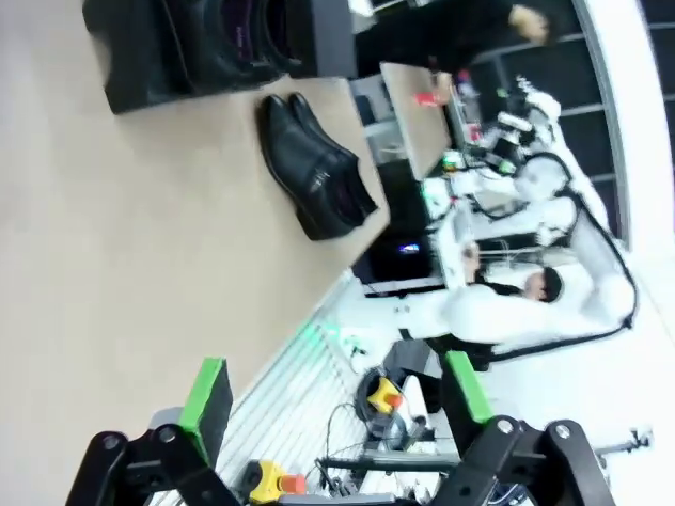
**In this picture, how far from the camera is pixel (623, 394)?**
2.32 m.

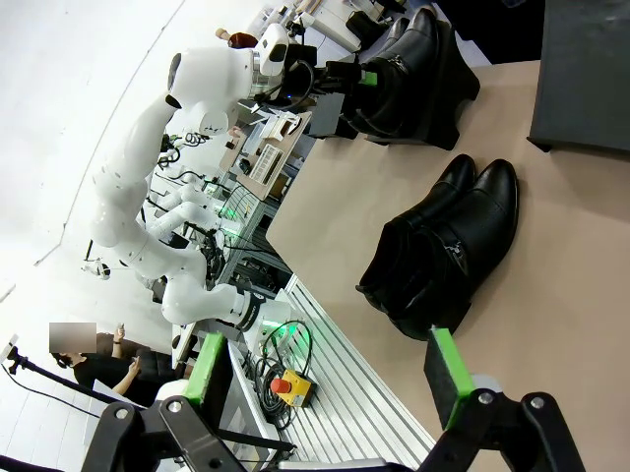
**In this picture, how far from the camera is pixel (234, 410)?**
1.05 m.

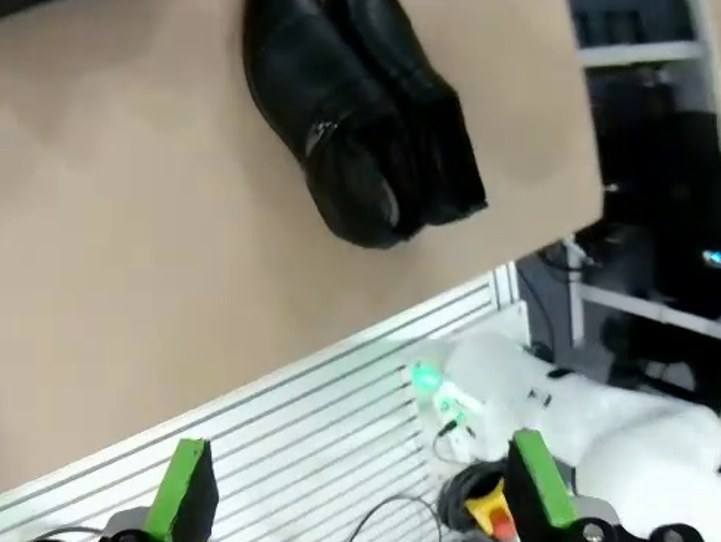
**In this picture, how far from the camera is pixel (66, 231)?**
0.39 m.

